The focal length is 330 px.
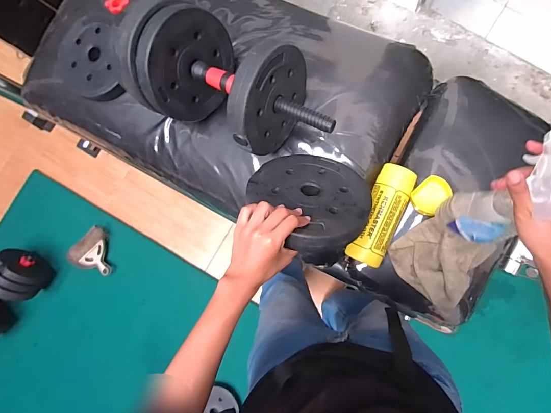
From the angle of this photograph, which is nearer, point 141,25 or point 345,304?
point 141,25

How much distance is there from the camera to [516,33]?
4.645 ft

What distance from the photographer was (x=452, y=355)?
1.172 metres

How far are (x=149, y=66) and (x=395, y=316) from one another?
60.4 centimetres

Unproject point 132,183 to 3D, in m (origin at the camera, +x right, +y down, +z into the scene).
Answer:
(-0.563, -0.090, 1.391)

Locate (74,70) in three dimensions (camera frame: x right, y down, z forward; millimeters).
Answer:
(-395, -271, 705)

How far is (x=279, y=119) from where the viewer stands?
0.568 metres

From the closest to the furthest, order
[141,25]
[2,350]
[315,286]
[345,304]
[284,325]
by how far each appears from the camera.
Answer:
[141,25]
[284,325]
[345,304]
[315,286]
[2,350]

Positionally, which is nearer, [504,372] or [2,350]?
[504,372]

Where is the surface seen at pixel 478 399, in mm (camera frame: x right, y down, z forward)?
(710, 676, 1091)

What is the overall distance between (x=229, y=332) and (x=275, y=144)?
1.055 ft

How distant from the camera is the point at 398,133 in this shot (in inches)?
23.98

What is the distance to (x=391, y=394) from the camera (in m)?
0.337

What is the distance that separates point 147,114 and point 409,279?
23.51 inches

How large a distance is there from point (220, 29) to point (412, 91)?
14.32 inches

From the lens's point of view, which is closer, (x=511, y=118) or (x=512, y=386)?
(x=511, y=118)

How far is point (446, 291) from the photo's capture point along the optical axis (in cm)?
53.3

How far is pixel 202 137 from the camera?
2.133 feet

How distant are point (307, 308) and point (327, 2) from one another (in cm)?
120.2

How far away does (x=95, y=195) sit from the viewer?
142.4 cm

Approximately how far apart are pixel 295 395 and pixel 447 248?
357 millimetres

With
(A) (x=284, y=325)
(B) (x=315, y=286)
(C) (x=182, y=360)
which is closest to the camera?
(C) (x=182, y=360)

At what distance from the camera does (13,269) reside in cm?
127.3
